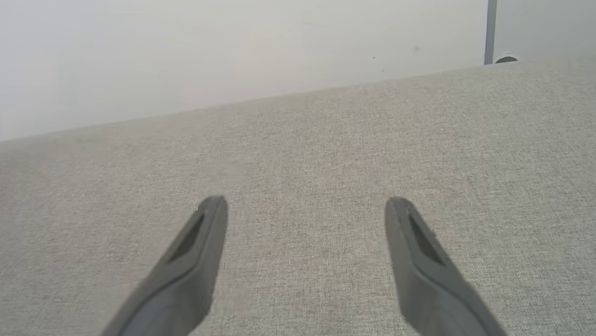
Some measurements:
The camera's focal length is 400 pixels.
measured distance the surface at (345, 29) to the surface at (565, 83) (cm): 31.3
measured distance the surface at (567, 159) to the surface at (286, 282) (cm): 20.3
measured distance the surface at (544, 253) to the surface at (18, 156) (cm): 50.4
